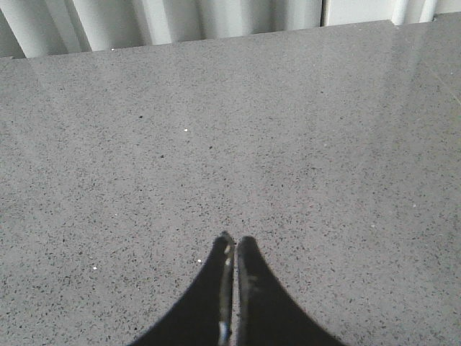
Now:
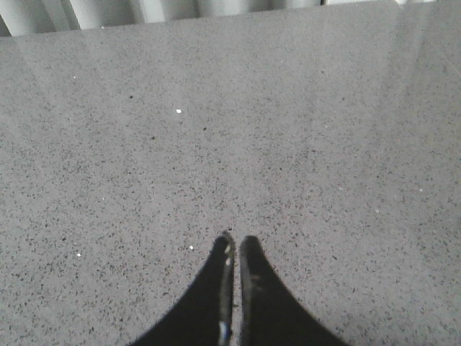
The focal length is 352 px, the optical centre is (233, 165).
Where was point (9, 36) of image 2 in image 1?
[24, 58]
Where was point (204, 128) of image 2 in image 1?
[210, 147]
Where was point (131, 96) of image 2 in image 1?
[141, 116]
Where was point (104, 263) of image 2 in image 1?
[118, 276]
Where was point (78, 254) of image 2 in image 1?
[94, 267]
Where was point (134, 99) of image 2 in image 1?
[143, 118]
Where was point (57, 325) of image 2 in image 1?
[76, 334]
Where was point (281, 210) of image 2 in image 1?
[283, 225]
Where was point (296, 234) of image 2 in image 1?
[297, 248]
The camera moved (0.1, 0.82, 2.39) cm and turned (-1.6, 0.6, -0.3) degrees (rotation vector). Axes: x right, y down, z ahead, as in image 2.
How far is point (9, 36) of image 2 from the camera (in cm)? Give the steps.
Same point in image 1: (24, 58)
Lens distortion: small
Without the rotation = (24, 58) rotated by (1.6, -0.6, 0.3) degrees = (18, 45)
Parallax in x = 18 - 9 = 9 px, too small to triangulate
Depth ≈ 62.4 cm
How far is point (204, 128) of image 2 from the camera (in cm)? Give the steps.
Same point in image 1: (210, 147)
Lens distortion: small
Without the rotation = (210, 147) rotated by (1.6, -0.6, 0.3) degrees = (206, 137)
Parallax in y = 137 - 128 = 9 px, too small to triangulate
Depth ≈ 40.9 cm
